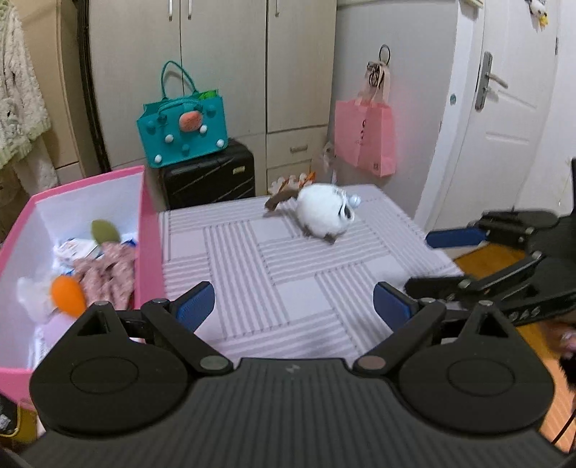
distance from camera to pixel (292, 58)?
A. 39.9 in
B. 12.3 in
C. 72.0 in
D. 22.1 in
A. 39.9 in
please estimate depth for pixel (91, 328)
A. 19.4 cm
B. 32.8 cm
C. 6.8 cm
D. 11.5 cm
C. 6.8 cm
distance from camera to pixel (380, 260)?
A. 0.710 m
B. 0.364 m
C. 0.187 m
B. 0.364 m
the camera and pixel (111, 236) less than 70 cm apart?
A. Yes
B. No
A. Yes
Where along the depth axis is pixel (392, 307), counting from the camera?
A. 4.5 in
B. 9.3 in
A. 4.5 in
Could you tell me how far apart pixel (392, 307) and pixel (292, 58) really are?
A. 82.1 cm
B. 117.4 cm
B. 117.4 cm
